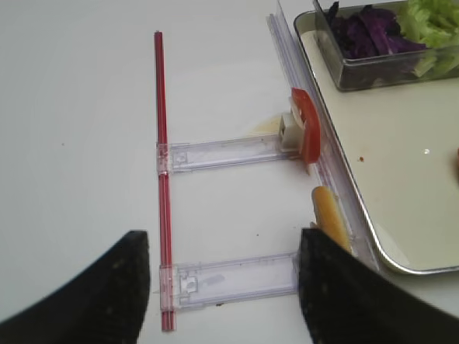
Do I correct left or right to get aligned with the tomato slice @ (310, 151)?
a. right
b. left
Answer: a. right
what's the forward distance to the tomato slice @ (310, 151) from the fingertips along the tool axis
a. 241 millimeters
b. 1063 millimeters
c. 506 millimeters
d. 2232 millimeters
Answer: a. 241 millimeters
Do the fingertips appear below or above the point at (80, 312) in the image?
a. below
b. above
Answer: b. above
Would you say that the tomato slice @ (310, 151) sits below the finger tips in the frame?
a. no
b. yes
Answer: a. no
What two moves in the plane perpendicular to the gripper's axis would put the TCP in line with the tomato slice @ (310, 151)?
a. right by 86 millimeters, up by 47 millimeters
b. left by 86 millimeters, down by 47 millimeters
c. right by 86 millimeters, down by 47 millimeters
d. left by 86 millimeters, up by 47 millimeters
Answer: c. right by 86 millimeters, down by 47 millimeters
